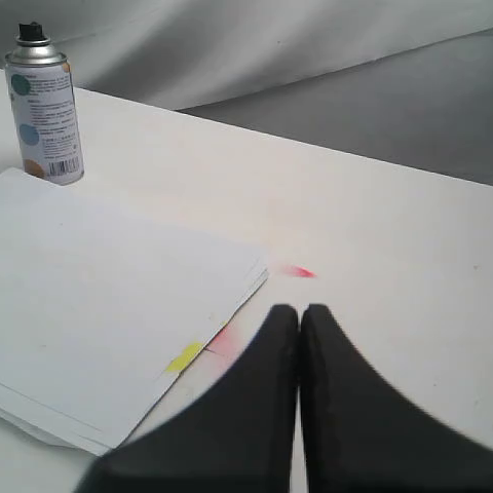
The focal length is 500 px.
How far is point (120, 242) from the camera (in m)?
0.48
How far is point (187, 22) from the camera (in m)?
0.93
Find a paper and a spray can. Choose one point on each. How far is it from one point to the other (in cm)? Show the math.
Paper: pixel (88, 309), depth ≈ 39.9 cm
Spray can: pixel (45, 107), depth ≈ 55.5 cm
Gap across the image ≈ 22.3 cm
Depth gap = 55.5 - 39.9 = 15.6 cm
Total distance = √(gap across the image² + depth gap²) = √(22.3² + 15.6²) = 27.2 cm
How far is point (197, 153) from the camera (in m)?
0.68
